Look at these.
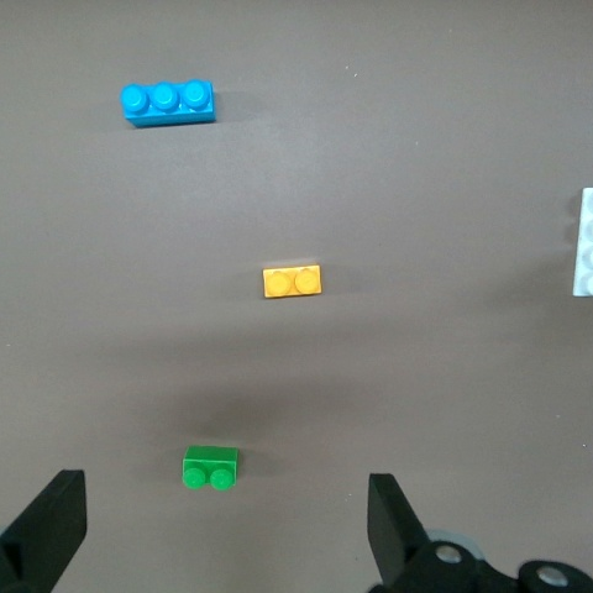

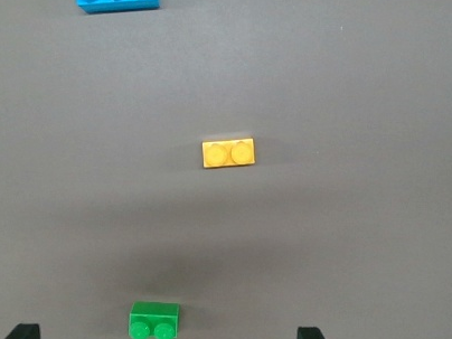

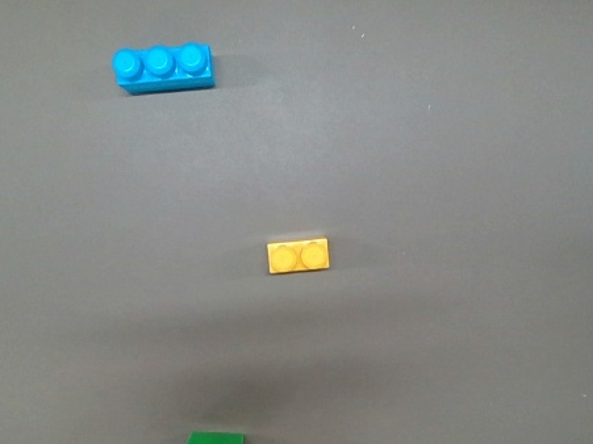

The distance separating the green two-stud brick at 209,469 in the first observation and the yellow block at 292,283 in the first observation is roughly 238 millimetres.
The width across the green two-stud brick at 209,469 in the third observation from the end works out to 44 millimetres.
